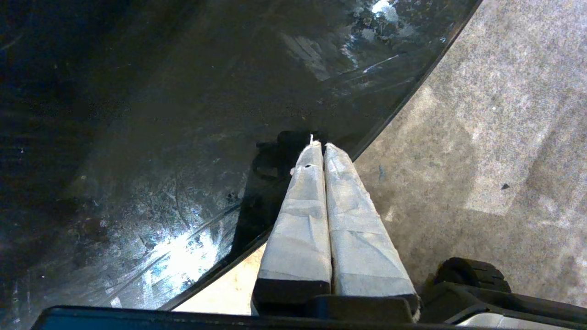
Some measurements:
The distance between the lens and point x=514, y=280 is 59.4 cm.
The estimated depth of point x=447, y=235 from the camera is 58.8 cm.
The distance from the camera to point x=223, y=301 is 58.6 cm.
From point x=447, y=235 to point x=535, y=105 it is 30.7 cm.
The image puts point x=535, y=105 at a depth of 57.2 cm.
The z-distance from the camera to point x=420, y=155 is 57.7 cm.
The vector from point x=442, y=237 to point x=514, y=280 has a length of 17.5 cm.
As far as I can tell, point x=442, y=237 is 58.8 cm from the camera.
